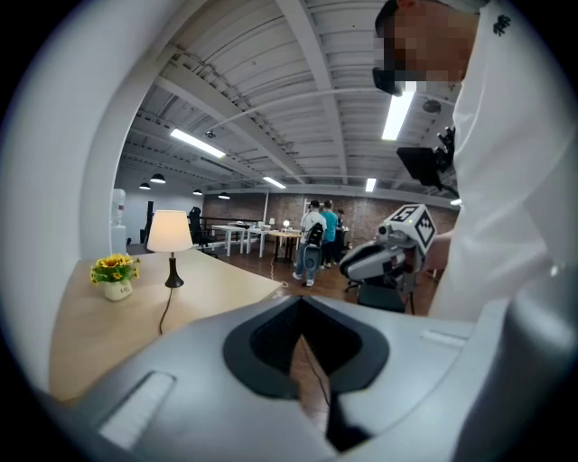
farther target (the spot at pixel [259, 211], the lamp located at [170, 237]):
The spot at pixel [259, 211].
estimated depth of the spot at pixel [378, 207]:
4.7 m.
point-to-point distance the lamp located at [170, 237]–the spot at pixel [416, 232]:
0.8 m.
